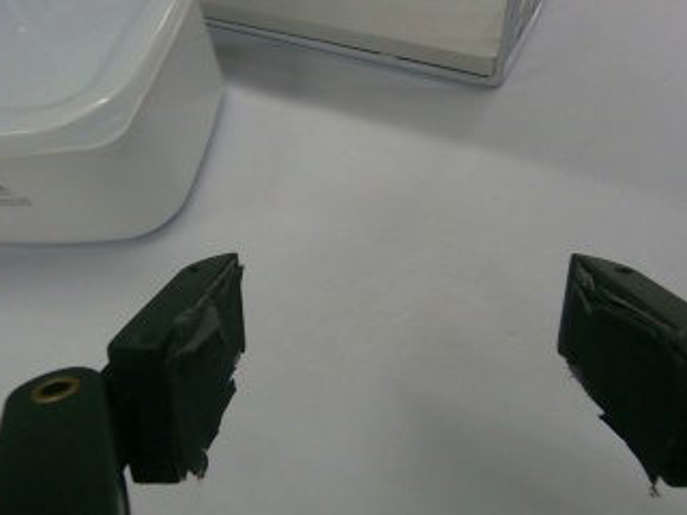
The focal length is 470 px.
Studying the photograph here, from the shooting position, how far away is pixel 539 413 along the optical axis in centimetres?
14.1

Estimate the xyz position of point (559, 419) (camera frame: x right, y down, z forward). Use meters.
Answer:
(0.066, 0.050, 0.140)

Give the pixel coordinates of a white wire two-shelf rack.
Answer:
(488, 50)

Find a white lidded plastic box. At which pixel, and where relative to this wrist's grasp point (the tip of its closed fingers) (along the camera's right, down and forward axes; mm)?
(46, 119), offset (-103, -50, 31)

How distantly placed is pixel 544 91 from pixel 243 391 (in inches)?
7.64

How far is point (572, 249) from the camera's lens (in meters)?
0.173

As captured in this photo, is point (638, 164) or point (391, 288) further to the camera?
point (638, 164)

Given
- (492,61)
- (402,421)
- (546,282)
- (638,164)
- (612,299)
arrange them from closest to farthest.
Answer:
(612,299)
(402,421)
(546,282)
(638,164)
(492,61)

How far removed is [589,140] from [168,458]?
0.679 ft

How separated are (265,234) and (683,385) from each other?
152 mm

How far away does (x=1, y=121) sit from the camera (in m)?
0.145

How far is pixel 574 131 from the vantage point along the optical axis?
0.206m

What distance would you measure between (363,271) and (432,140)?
76 millimetres

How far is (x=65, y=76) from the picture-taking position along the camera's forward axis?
0.155 meters

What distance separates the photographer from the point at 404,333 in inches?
6.30

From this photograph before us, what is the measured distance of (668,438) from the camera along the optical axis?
2.65 inches

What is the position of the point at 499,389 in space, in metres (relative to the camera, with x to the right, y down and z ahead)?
(0.050, 0.042, 0.146)

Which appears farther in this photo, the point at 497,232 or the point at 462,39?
the point at 462,39

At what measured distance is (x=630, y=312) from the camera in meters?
0.075
